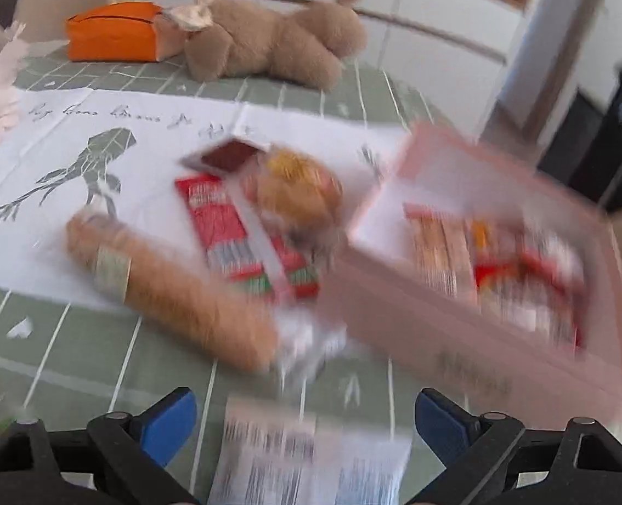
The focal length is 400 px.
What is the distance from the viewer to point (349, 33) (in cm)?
46.4

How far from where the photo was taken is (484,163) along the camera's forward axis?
0.334 metres

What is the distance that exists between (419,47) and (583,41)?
2.134 m

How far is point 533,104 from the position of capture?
2681 mm

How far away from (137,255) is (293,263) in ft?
0.325

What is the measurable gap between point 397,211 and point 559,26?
314.2cm

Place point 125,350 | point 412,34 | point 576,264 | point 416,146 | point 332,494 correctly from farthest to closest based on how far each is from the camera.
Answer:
1. point 412,34
2. point 416,146
3. point 576,264
4. point 125,350
5. point 332,494

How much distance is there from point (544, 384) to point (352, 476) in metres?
0.117

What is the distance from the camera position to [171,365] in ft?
0.663

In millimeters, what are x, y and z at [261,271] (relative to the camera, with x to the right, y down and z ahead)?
(-31, 12, 253)

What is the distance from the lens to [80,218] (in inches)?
9.10

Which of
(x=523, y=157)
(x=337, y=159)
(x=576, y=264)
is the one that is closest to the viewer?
(x=576, y=264)

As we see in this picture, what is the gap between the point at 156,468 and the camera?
0.207 feet

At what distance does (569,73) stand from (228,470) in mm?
3343

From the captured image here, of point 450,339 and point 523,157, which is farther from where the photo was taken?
point 523,157

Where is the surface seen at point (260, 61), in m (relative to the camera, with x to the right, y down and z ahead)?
(-0.060, -0.240, 0.469)

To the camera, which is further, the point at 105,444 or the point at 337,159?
the point at 337,159

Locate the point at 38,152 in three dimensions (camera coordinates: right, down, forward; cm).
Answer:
(-25.0, -10.0, 31.1)

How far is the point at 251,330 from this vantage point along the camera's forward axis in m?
0.196

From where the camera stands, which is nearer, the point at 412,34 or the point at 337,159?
the point at 337,159

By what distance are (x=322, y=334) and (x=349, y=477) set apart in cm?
8.7

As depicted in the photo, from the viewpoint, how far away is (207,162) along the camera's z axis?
0.330 metres

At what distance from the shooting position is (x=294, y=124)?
1.385 ft
